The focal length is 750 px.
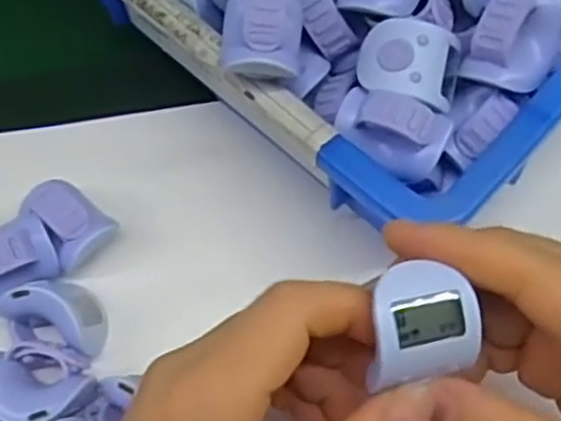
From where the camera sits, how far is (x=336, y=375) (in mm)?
247

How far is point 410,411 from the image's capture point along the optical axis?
0.207 m

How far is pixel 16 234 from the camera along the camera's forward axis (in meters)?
0.296

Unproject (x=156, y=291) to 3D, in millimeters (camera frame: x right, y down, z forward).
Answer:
(-54, 35, 323)

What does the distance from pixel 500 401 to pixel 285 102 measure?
13.1 cm

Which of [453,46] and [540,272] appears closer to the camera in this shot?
[540,272]

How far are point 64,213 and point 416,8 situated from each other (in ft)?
0.537

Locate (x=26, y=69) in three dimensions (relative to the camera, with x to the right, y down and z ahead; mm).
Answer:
(-560, -312, 1630)

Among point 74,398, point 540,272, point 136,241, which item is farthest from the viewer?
point 136,241

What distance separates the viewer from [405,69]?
11.09 inches

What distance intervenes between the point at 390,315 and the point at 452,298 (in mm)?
20

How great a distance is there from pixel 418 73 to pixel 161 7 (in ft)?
0.352

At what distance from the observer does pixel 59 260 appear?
0.306 m

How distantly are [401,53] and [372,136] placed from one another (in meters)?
0.033

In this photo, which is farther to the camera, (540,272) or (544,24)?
(544,24)

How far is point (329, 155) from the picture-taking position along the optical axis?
0.271 meters

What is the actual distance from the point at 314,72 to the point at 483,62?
0.066m

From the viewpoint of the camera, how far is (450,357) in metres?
0.215

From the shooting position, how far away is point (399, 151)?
284 millimetres

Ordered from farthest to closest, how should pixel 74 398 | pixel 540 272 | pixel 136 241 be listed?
pixel 136 241
pixel 74 398
pixel 540 272

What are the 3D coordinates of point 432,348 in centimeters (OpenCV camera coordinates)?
(4.3, 3.9, 21.4)

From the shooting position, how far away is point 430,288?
0.697 ft

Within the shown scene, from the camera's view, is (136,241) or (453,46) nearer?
(453,46)
